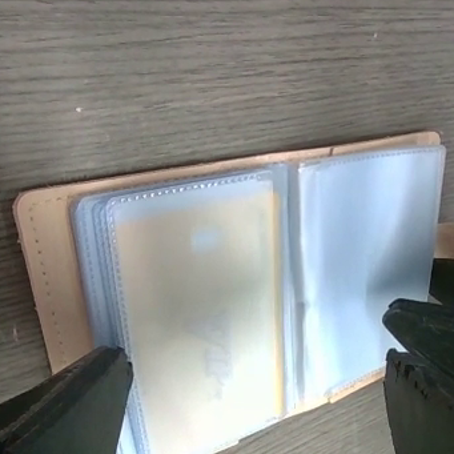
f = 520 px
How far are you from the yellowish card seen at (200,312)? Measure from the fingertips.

0.029 metres from the fingertips.

